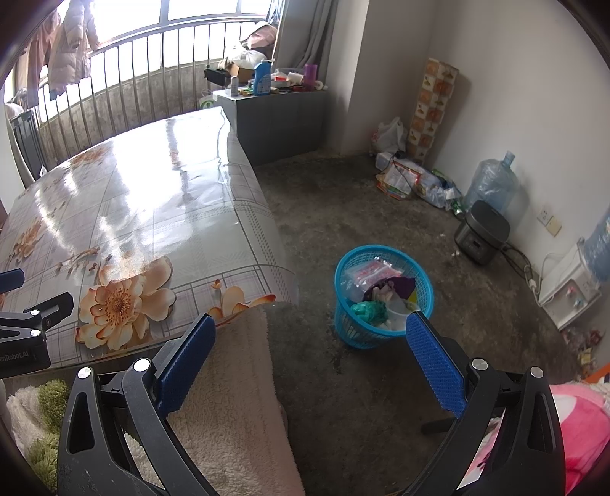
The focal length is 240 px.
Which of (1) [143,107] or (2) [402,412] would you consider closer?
(2) [402,412]

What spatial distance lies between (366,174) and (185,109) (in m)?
1.911

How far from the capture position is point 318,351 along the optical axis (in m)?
0.631

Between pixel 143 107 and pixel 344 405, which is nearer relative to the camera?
pixel 344 405

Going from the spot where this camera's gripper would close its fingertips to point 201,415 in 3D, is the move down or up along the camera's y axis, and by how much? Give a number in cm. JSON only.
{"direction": "down", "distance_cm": 11.9}

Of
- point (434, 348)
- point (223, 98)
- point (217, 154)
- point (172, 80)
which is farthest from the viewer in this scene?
point (172, 80)

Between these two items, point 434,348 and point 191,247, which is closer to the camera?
point 434,348

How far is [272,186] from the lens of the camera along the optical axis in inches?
43.93

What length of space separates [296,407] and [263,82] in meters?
1.297

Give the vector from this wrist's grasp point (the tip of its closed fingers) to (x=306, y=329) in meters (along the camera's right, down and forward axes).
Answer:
(-0.018, 0.198, 0.542)

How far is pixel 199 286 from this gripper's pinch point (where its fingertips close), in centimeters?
11.2

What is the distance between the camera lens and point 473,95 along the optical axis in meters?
0.949

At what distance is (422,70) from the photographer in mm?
1127

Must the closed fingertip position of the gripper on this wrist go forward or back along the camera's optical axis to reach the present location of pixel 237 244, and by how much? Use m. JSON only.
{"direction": "forward", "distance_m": 0.092}

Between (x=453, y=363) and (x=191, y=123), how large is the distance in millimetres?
606

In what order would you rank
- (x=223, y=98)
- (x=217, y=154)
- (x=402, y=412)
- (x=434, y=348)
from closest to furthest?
1. (x=434, y=348)
2. (x=217, y=154)
3. (x=402, y=412)
4. (x=223, y=98)

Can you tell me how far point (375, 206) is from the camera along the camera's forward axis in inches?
43.48

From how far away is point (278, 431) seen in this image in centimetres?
20.1

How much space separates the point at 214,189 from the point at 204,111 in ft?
1.271

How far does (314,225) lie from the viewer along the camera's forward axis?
0.962m

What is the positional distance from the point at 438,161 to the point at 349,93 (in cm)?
78.9

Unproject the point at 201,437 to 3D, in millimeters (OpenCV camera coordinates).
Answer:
(-103, 173, 147)

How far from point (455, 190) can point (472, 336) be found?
85.2 cm

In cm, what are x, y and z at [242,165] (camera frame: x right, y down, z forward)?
(-11.0, -13.4, 33.9)

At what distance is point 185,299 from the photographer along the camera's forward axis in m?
0.173

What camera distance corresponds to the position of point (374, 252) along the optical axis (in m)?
0.615

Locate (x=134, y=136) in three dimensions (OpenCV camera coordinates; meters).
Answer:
(-0.432, -0.277, 0.394)
